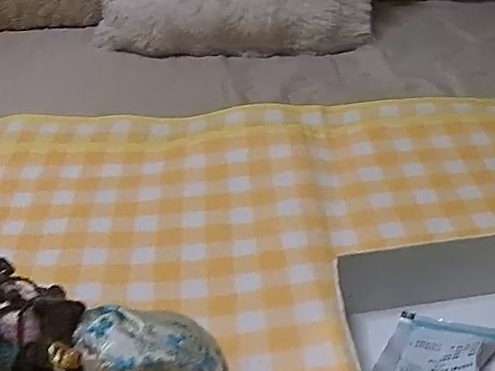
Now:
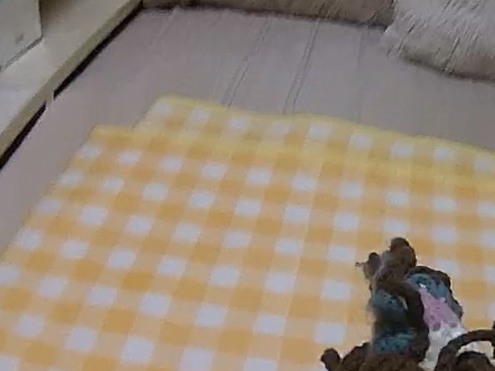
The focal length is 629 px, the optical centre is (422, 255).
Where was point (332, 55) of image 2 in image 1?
[49, 58]
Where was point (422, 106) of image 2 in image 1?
[117, 88]
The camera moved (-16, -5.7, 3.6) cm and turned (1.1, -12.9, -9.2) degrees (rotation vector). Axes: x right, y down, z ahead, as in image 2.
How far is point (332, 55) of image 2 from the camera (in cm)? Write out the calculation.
Match in image 1: (49, 58)
Lens distortion: too large to triangulate
Depth by eye ≈ 71.5 cm
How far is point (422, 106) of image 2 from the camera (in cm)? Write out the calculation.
Match in image 1: (117, 88)
Lens distortion: too large to triangulate
Depth by eye ≈ 65.3 cm
